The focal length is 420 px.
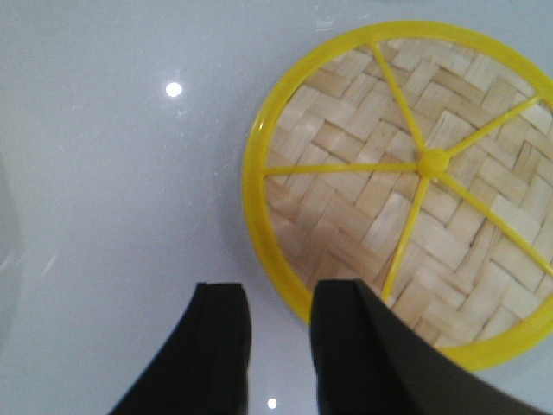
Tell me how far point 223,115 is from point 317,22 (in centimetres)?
10.2

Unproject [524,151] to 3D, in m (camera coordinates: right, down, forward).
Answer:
(0.151, -0.028, 0.259)

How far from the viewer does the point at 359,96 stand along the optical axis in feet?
0.896

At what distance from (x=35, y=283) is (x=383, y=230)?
227 mm

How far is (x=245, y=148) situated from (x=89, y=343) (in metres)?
0.159

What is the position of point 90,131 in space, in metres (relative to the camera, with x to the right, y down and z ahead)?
(-0.132, -0.047, 0.308)

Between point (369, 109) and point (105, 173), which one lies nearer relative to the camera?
point (369, 109)

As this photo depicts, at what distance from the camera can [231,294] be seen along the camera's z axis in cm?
10.4

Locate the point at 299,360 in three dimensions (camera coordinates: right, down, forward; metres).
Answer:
(0.016, 0.101, 0.265)

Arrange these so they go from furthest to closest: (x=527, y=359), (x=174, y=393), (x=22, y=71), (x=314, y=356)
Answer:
(x=22, y=71)
(x=527, y=359)
(x=314, y=356)
(x=174, y=393)

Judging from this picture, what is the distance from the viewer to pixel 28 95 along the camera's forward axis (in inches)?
12.50

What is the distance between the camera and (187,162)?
300 mm

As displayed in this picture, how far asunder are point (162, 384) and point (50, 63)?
31.9 centimetres

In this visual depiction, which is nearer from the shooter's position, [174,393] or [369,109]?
[174,393]

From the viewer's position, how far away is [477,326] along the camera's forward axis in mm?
241

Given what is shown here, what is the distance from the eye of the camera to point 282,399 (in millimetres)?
260

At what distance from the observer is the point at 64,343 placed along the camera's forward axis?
0.273m

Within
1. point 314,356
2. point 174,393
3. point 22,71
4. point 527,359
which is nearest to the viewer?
point 174,393

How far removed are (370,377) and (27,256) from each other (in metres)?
0.277

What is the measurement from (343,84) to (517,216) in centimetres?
13.1

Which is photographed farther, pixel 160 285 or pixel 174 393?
pixel 160 285

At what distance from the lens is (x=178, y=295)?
27.8cm

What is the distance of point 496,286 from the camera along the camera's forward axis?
242 millimetres
